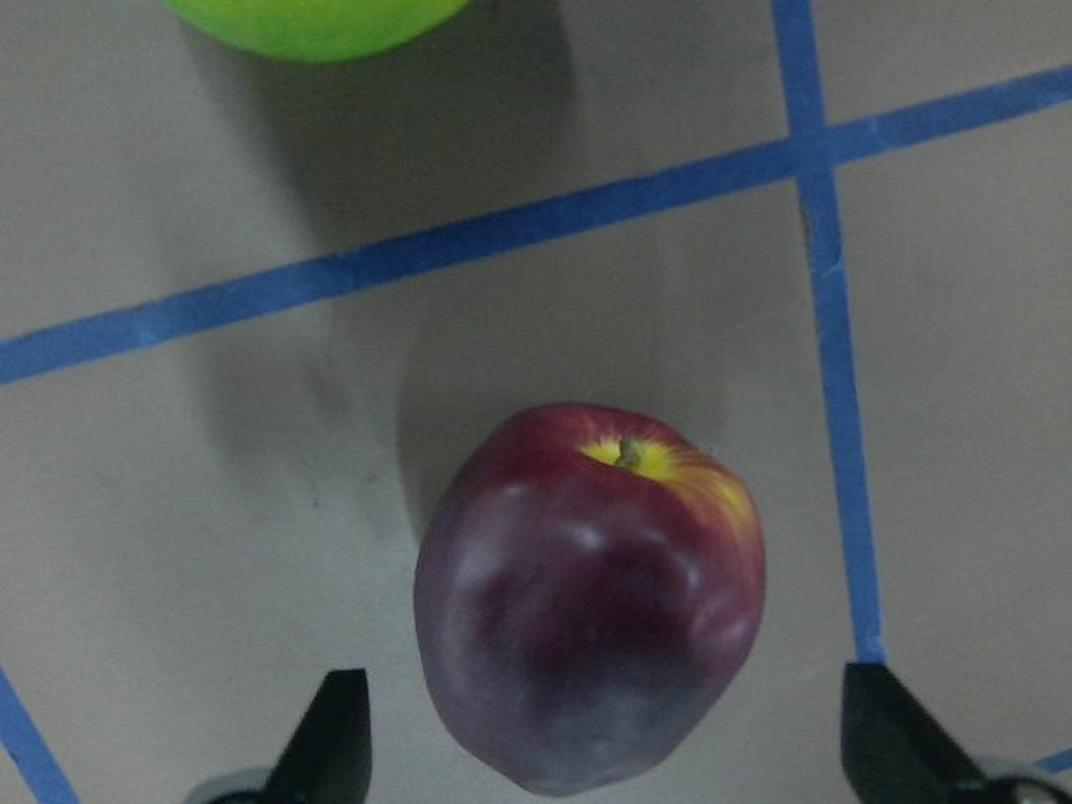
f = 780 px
- the red apple located at (590, 585) grip opening: 7.0 cm
- the red apple located at (590, 585) z distance from camera: 14.7 cm
- the lime-green round apple located at (285, 29) camera depth: 12.4 cm
